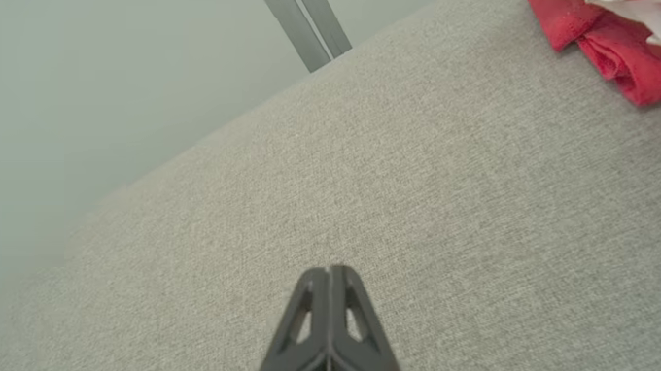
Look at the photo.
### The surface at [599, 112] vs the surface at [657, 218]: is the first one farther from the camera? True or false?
True.

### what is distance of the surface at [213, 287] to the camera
From the viewpoint of this photo, the surface at [213, 287] is 0.267 metres away.

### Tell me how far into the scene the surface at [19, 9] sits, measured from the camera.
From where the picture was taken, the surface at [19, 9] is about 0.680 metres away.

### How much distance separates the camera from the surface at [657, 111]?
Relative to the camera, the surface at [657, 111] sits at a depth of 0.203 metres.

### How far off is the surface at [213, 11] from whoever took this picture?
The z-distance from the camera to the surface at [213, 11] is 0.706 metres.

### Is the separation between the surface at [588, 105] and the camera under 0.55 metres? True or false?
True.

